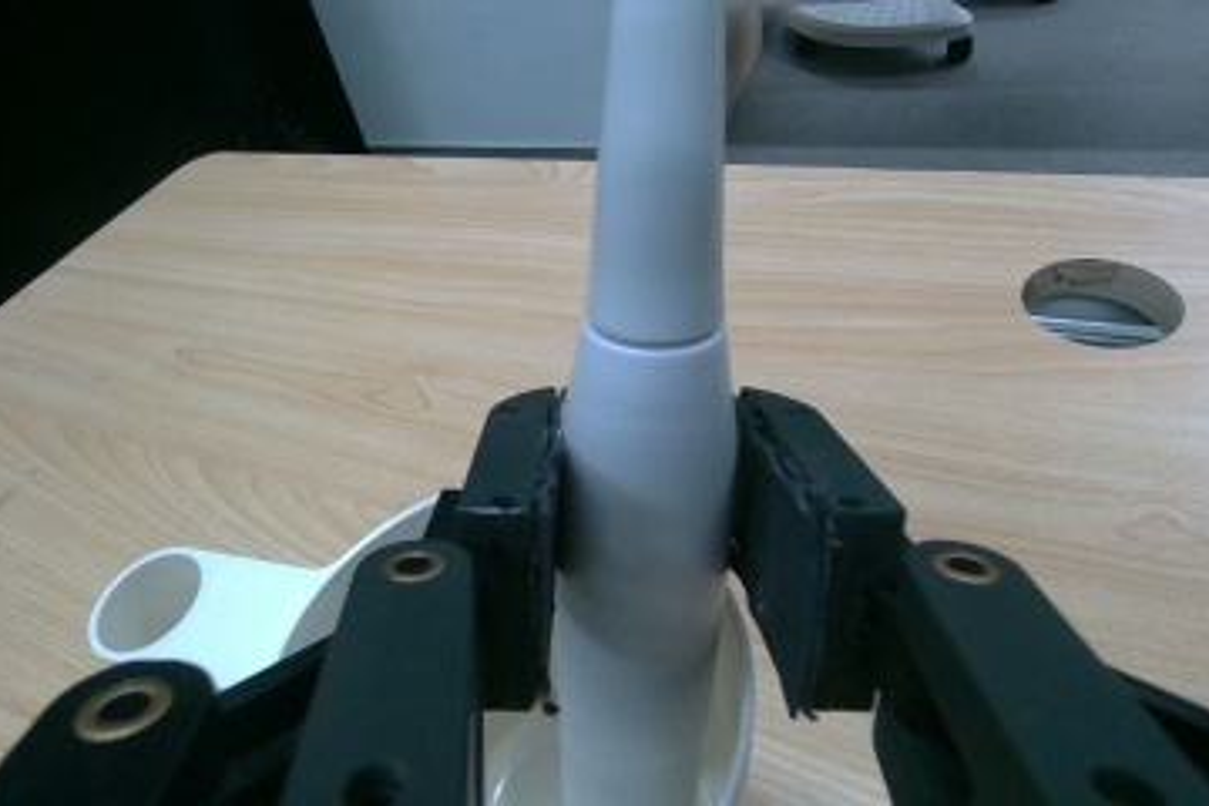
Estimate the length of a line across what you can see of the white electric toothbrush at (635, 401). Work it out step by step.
Physical size: about 2.0 cm
Edge pixels: (569, 399), (730, 406)
Size in the image = sqrt((730 - 569)^2 + (406 - 399)^2) = 161 px
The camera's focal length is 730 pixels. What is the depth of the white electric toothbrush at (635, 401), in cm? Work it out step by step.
Distance = focal length * physical size / size in the image = 730 * 2.0 / 161 = 9.1 cm
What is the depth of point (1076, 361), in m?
0.247
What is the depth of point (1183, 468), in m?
0.213
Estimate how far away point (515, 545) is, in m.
0.073
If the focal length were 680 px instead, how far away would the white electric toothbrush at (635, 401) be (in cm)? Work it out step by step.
Distance = focal length * physical size / size in the image = 680 * 2.0 / 161 = 8.4 cm
